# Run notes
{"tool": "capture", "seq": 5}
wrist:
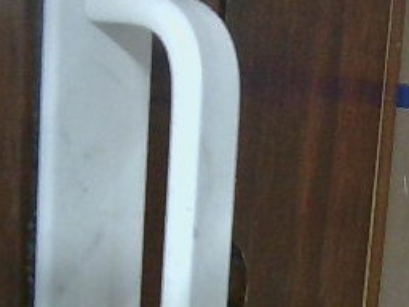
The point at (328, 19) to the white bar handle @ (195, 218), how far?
11.9 centimeters
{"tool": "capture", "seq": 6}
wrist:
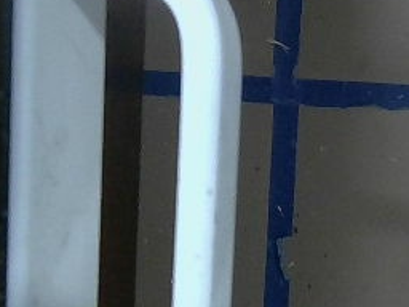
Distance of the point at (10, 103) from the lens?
13.0 centimeters
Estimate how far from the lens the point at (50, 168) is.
13.7 centimeters
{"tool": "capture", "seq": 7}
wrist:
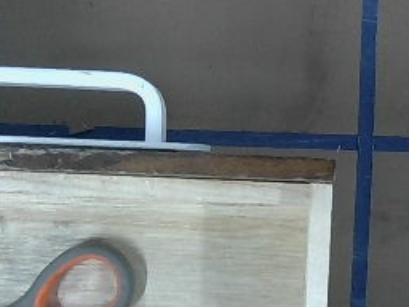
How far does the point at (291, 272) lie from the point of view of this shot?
36.1 centimeters
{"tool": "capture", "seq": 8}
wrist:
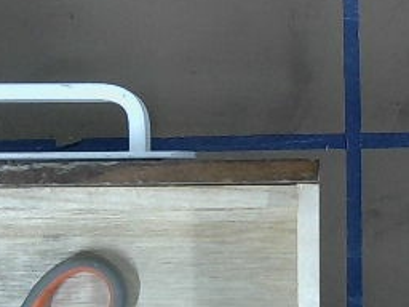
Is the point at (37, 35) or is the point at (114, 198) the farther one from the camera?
the point at (37, 35)
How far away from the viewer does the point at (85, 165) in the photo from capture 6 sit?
14.6 centimeters
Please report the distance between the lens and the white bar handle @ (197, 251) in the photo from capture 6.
13.0 centimeters
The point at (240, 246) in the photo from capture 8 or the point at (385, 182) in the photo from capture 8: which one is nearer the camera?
the point at (240, 246) in the photo from capture 8
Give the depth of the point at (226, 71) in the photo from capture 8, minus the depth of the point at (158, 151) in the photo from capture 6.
17.0 centimeters
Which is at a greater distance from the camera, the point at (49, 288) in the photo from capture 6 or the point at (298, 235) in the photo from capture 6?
the point at (298, 235) in the photo from capture 6
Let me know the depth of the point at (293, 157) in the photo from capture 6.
27.7 centimeters
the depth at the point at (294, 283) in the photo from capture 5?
24.6 centimeters
